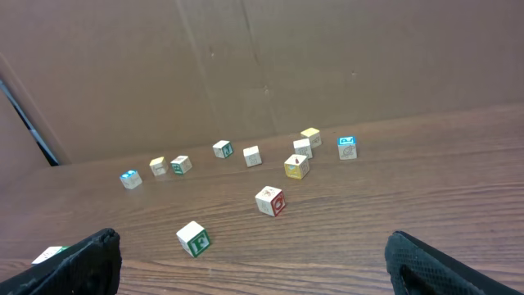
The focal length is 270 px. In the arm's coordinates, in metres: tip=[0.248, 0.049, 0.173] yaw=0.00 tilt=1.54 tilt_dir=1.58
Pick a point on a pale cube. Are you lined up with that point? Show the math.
Pale cube: pixel (193, 238)
Where the gripper would land if it went straight down: below the image
Error right in the image ≈ -0.132 m
Error up in the image ≈ 0.188 m
Image right, in the arm's axes = (cos(yaw), sin(yaw)) = (cos(0.00), sin(0.00)) = (1.000, 0.000)
Image up, in the arm's axes = (-sin(yaw), cos(yaw)) = (0.000, 1.000)
Move = error right · image right + error up · image up = -0.132 · (1.000, 0.000) + 0.188 · (0.000, 1.000) = (-0.132, 0.188) m
Target = tip + move = (0.248, 0.049) + (-0.132, 0.188) = (0.116, 0.237) m
Length of the move = √((-0.132)² + 0.188²) = 0.230 m
Lined up (within 0.02 m)? 0.230 ≥ 0.02, so no
